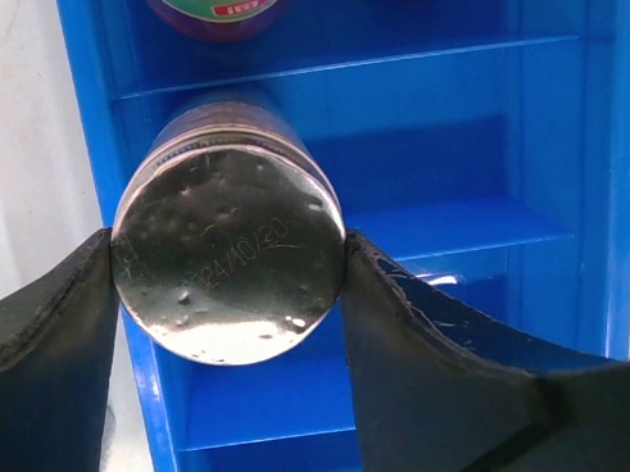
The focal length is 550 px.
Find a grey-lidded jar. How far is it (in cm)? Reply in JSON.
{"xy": [229, 228], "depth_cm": 12.7}
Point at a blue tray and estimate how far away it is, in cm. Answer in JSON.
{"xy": [459, 96], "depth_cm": 27.3}
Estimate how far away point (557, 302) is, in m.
0.252
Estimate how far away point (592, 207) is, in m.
0.216
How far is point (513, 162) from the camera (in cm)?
27.5
